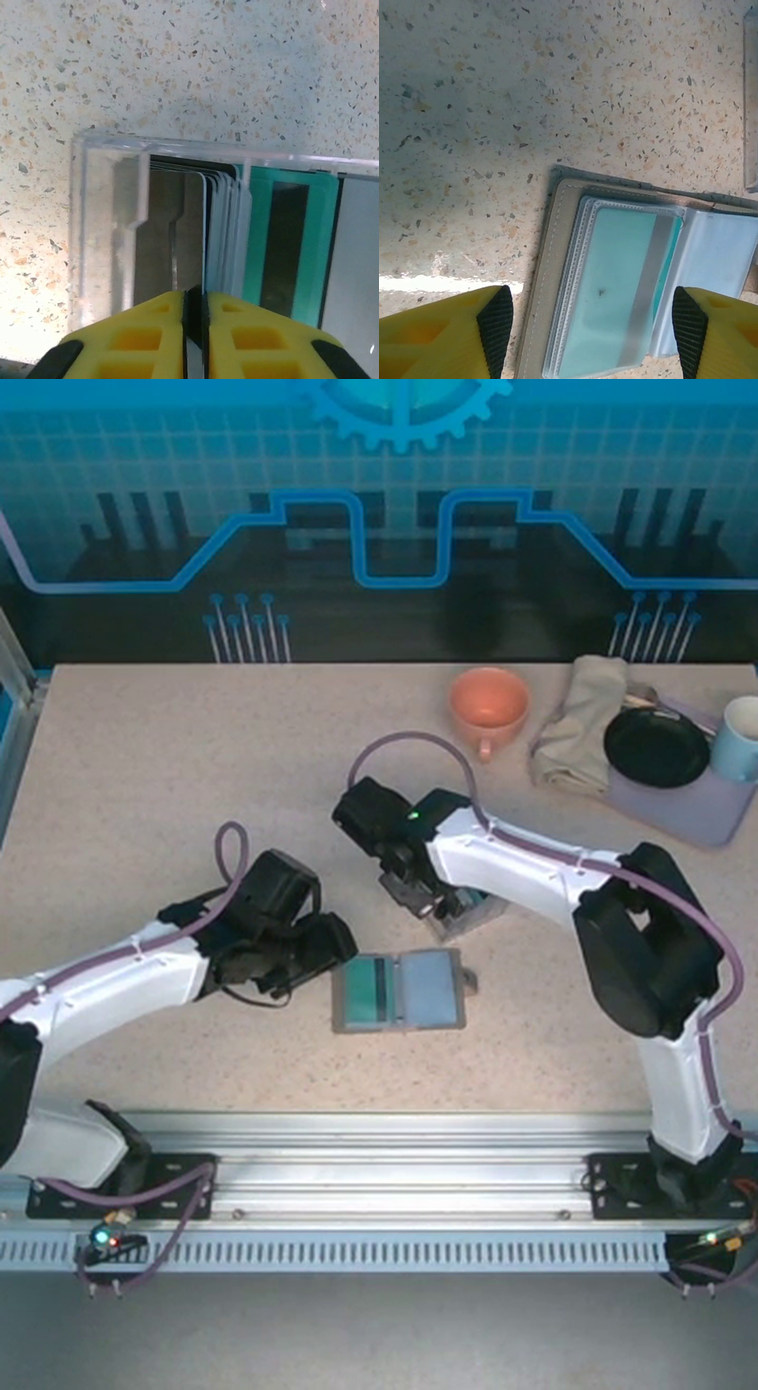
The fingertips would come level with the teal card at pixel (619,293) after a forward move of 2 inches.
The straight-line distance between the gripper tips and the open card holder at pixel (546,261) is 2 inches.
The side of the gripper that the teal card at pixel (619,293) is on is the right.
